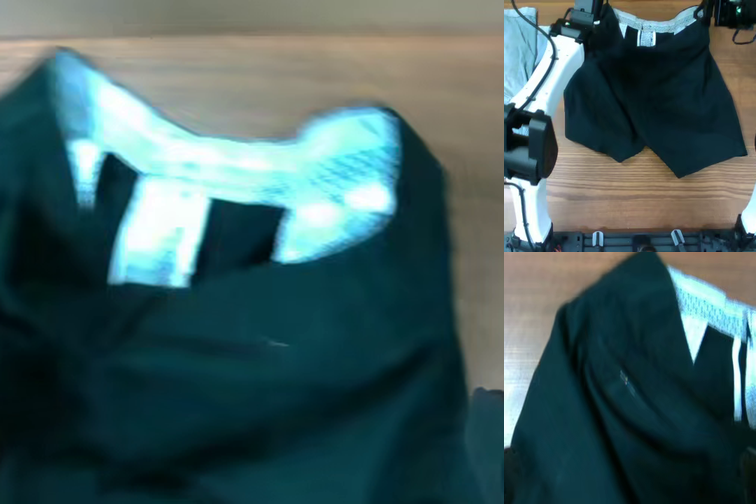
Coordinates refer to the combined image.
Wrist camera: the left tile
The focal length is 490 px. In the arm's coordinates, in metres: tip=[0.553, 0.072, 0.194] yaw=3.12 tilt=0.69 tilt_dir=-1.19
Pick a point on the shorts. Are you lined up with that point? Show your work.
Shorts: pixel (217, 355)
Where the gripper would land if it went straight down: (350, 359)
Gap right in the image ≈ -0.084 m
Gap up in the image ≈ 0.000 m
Image right, in the arm's axes = (cos(yaw), sin(yaw)) = (cos(3.12), sin(3.12)) = (-1.000, 0.022)
Image up, in the arm's axes = (-sin(yaw), cos(yaw)) = (-0.022, -1.000)
Move = gap right · image right + gap up · image up = -0.084 · (-1.000, 0.022) + 0.000 · (-0.022, -1.000) = (0.084, -0.002) m
Target = tip + move = (0.553, 0.072) + (0.084, -0.002) = (0.637, 0.070) m
Length of the move = √(0.084² + (-0.002)²) = 0.084 m
Lined up (within 0.02 m)? 0.084 ≥ 0.02, so no
